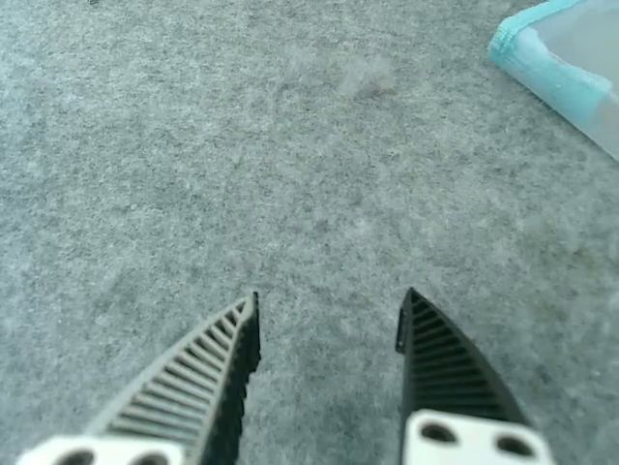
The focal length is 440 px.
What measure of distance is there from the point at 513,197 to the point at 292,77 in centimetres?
12.8

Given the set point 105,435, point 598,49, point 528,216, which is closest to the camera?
point 105,435

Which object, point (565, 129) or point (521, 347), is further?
point (565, 129)

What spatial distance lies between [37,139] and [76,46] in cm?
7.0

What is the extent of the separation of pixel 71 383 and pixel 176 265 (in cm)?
5.7

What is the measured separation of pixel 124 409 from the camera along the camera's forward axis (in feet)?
0.276

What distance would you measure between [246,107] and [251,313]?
14.1 cm

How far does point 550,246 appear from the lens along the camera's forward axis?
0.186 metres

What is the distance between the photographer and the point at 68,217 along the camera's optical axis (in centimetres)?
19.8

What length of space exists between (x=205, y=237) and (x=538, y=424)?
0.146 metres

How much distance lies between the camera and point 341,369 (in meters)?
0.164

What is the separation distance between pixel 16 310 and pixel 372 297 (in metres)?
0.144

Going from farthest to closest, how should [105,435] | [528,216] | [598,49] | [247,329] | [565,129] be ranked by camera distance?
1. [598,49]
2. [565,129]
3. [528,216]
4. [247,329]
5. [105,435]

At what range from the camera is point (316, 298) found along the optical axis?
0.177 metres

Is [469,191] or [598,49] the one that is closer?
[469,191]

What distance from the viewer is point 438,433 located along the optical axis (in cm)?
7.9

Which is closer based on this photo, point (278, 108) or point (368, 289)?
point (368, 289)

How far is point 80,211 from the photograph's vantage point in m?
0.199

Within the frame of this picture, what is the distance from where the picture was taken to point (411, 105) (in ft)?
0.741

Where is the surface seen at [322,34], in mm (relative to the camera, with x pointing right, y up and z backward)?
(8, 116, -254)

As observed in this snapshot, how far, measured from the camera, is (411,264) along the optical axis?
0.600 ft

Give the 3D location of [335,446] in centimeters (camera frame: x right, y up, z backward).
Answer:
(0.9, -7.3, -15.2)

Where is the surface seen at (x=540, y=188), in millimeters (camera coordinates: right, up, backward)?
(105, 21, -200)
